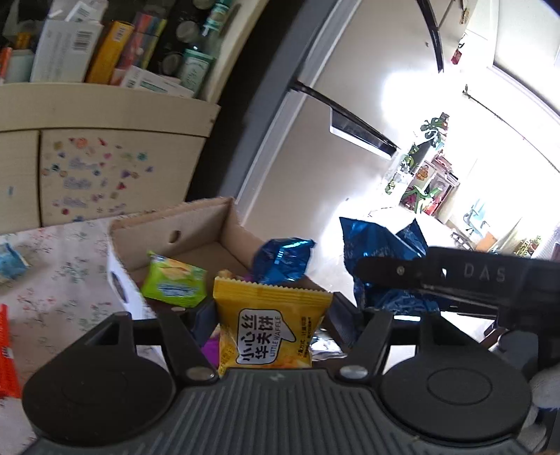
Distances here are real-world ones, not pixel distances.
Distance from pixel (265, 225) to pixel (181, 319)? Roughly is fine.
42 cm.

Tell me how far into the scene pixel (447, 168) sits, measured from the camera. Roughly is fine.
351 cm.

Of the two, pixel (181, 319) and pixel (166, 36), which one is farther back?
Pixel (166, 36).

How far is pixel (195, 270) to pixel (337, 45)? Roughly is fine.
37 cm.

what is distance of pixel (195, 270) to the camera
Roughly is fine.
28 cm.

